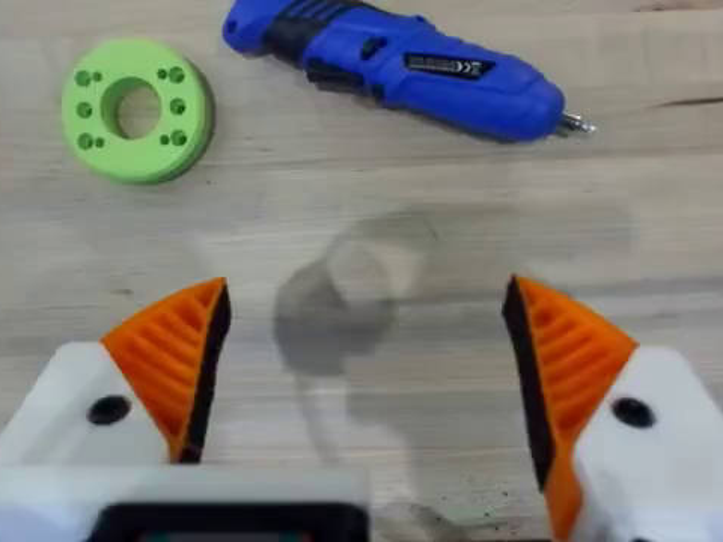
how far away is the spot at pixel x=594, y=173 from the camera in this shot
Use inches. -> 13.9 in.
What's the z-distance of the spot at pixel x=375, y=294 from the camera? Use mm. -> 357 mm.
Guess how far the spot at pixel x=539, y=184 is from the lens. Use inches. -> 13.9 in.
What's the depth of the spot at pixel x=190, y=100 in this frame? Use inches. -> 13.1 in.
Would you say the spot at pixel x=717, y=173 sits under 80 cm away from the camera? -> Yes.
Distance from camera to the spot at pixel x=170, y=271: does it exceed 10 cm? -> Yes.
